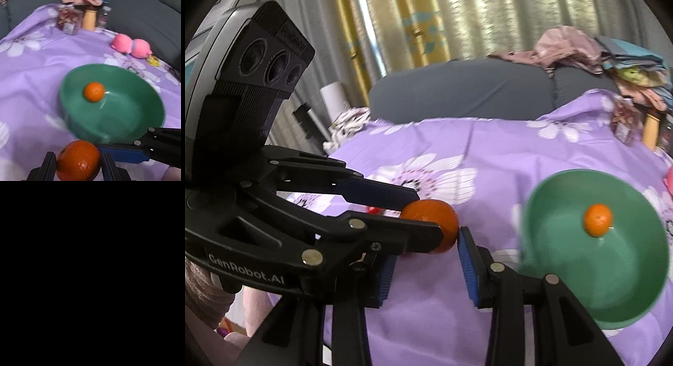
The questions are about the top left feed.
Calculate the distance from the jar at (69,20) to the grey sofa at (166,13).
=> 52.4 centimeters.
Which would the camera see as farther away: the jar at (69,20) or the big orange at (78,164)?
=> The jar.
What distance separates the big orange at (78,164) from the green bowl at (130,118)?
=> 25.2 centimeters.
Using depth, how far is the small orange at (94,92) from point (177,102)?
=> 34.4 centimeters.
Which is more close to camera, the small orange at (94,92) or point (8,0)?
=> The small orange at (94,92).
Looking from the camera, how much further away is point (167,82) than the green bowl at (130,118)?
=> 24.3 centimeters.
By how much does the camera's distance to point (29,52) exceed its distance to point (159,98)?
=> 15.5 centimeters.
